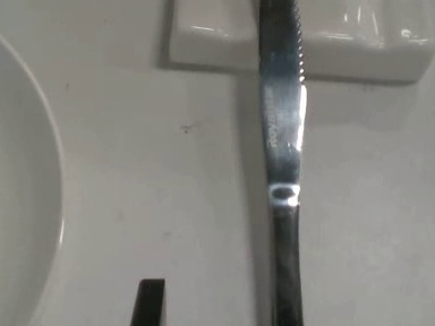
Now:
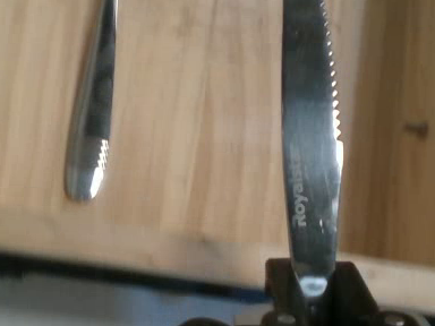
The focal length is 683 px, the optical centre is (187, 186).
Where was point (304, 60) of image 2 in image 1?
moved
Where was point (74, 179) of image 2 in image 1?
out of view
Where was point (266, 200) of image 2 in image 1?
out of view
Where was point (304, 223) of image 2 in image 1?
moved
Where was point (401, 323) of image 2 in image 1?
on the gripper
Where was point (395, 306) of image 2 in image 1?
out of view
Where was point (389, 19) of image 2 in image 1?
out of view
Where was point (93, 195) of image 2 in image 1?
out of view
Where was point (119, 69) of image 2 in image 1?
out of view
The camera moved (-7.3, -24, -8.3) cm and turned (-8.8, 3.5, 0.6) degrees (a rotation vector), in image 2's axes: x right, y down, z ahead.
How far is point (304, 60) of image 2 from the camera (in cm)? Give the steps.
Same point in image 1: it moved, so can't triangulate
Estimated depth ≈ 17.9 cm
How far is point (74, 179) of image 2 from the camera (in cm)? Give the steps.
Same point in image 1: out of view, so can't triangulate
Estimated depth ≈ 34.3 cm
